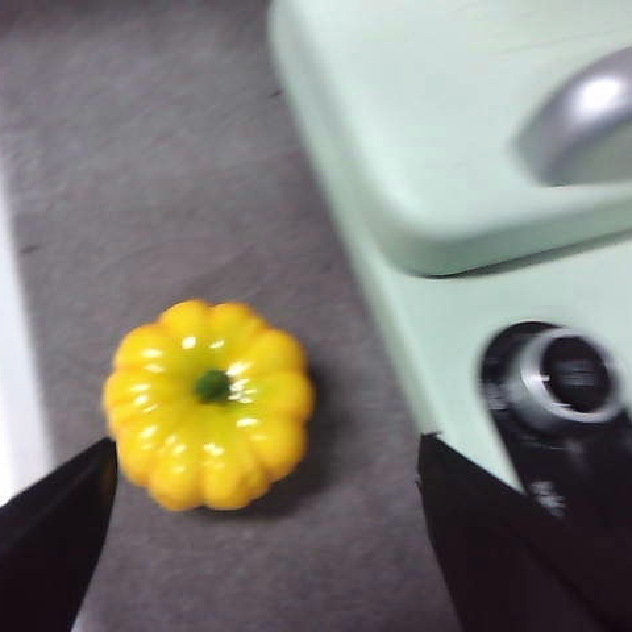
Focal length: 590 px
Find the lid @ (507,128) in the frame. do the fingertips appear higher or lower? The fingertips are lower in the frame.
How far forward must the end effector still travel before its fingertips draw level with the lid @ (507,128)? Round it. 0.12 m.
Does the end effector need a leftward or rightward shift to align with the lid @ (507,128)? From what I can see, right.
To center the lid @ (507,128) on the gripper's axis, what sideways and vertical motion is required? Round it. Shift 0.09 m to the right and 0.06 m up.
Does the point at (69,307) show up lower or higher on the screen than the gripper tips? In the picture, the point at (69,307) appears higher than the gripper tips.
